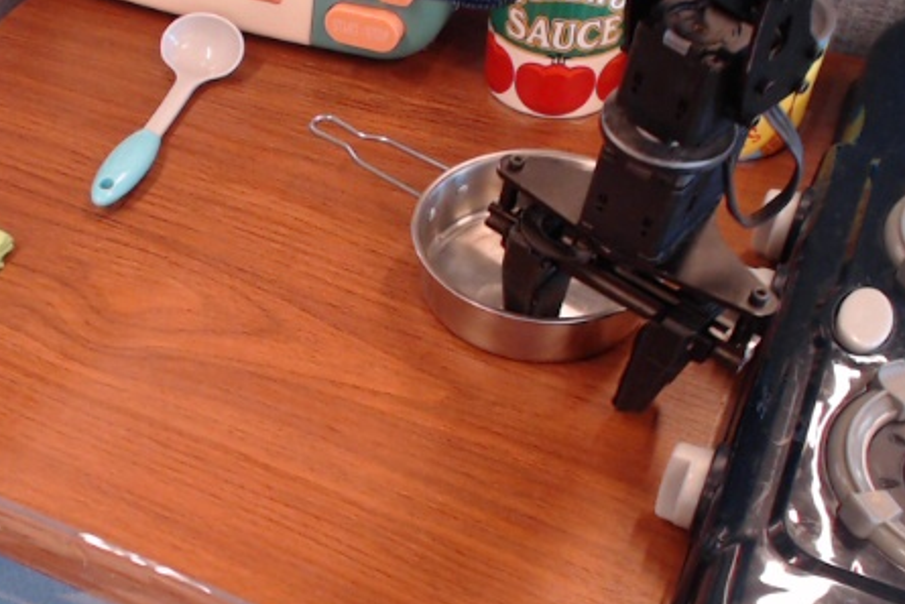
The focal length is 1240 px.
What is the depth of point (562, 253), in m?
0.428
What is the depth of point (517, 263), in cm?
43.3
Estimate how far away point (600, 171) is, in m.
0.386
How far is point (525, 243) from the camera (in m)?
0.424
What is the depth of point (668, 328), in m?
0.399
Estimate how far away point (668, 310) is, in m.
0.407
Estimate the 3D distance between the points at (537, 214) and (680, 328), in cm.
6.2
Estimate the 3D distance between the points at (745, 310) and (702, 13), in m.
0.093
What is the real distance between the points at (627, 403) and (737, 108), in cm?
12.7
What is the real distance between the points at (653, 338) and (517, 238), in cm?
5.7
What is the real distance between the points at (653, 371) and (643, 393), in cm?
1.4
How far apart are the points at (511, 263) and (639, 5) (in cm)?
10.9
